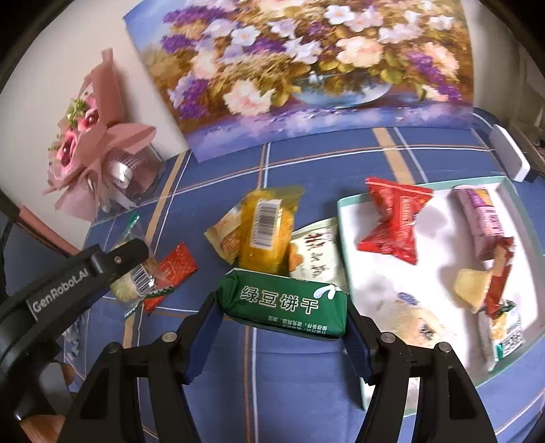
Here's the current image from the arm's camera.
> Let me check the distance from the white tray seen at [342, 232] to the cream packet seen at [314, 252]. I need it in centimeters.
3.6 cm.
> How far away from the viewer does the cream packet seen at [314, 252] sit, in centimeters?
21.7 cm.
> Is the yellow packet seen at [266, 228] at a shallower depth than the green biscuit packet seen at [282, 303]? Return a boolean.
False
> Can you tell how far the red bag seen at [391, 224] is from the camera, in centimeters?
17.3 cm.
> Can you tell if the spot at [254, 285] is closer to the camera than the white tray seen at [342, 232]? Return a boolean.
True
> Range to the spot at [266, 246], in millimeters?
206 mm.
